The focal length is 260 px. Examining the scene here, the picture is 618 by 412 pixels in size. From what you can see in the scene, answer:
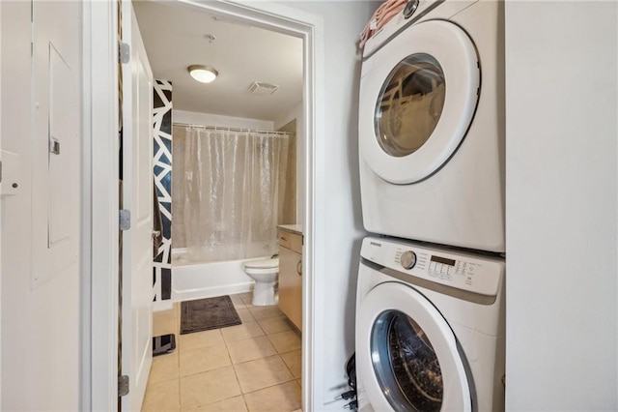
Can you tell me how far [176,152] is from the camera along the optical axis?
3027 millimetres

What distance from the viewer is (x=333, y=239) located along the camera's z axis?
131 cm

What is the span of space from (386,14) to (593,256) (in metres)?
1.09

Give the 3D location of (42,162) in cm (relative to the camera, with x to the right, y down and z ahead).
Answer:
(-66, -11, 65)

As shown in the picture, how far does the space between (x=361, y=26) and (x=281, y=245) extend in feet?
5.22

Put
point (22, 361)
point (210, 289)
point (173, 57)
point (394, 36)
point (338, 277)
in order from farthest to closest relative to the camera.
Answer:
point (210, 289) → point (173, 57) → point (338, 277) → point (394, 36) → point (22, 361)

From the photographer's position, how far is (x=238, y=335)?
2043 mm

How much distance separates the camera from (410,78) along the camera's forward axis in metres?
0.98

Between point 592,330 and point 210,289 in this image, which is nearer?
point 592,330

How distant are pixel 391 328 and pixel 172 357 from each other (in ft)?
4.96

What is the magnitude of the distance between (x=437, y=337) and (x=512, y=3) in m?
0.86

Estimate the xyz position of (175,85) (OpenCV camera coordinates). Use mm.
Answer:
(-1357, -1220, 2666)

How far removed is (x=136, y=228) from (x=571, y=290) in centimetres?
141

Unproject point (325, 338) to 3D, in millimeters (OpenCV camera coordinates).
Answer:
(83, 654, 1293)

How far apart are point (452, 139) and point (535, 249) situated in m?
0.36

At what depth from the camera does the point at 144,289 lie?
1372mm

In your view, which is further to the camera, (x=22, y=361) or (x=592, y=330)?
(x=22, y=361)

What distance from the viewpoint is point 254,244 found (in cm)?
332

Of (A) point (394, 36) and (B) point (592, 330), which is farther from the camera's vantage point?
(A) point (394, 36)

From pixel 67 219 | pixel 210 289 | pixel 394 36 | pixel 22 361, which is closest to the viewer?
pixel 22 361

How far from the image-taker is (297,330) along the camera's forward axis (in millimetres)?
2107

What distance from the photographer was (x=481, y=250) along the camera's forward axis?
0.75 meters

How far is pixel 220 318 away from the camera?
231 centimetres
